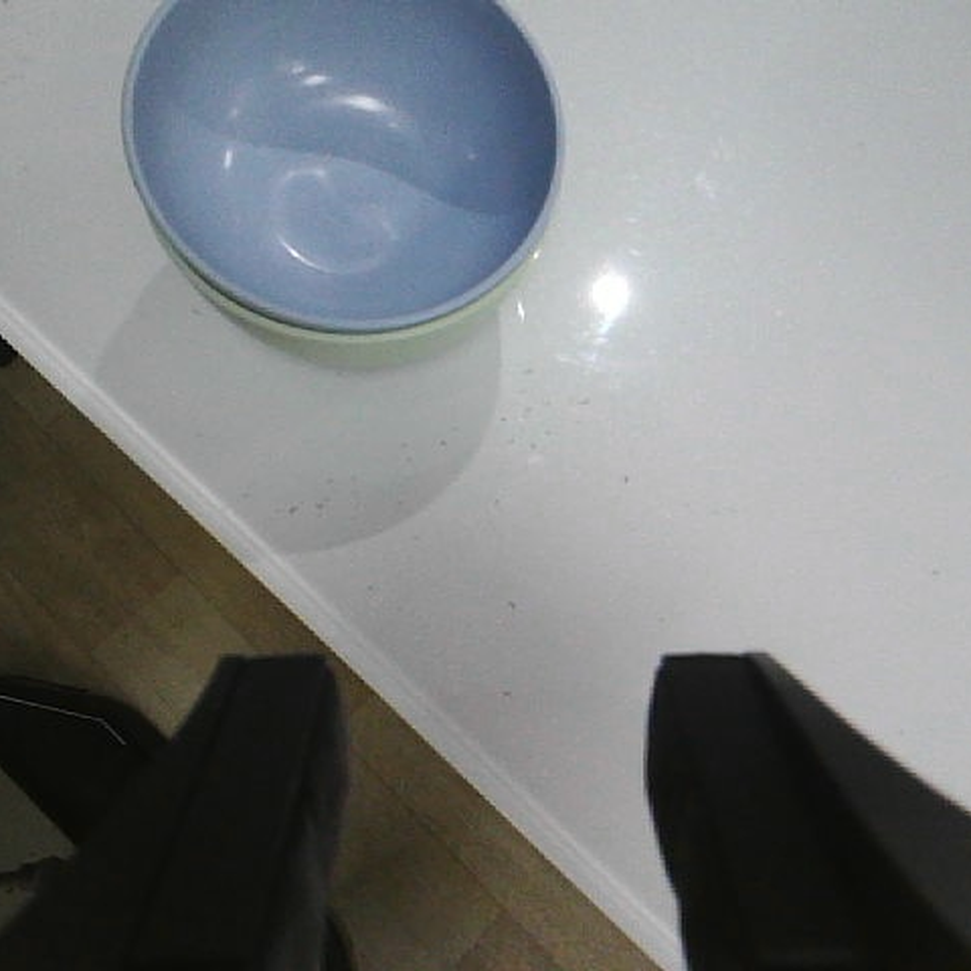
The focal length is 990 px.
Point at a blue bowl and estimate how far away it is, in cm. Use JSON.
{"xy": [346, 160], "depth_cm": 37.1}
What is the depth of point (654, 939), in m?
0.301
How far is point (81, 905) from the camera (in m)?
0.073
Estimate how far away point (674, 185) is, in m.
0.403
